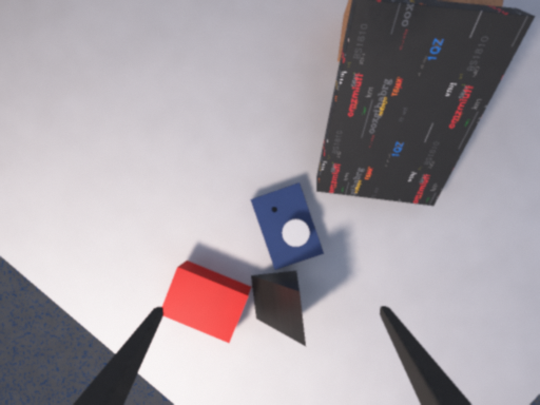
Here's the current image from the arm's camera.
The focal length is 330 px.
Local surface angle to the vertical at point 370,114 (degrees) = 51
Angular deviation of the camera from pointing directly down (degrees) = 4
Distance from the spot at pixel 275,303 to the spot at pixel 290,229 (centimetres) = 8.1
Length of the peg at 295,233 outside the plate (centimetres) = 1.3
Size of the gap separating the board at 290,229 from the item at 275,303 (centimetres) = 0.7
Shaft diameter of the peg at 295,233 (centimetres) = 3.0
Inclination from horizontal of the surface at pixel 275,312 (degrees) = 56
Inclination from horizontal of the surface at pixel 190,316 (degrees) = 0
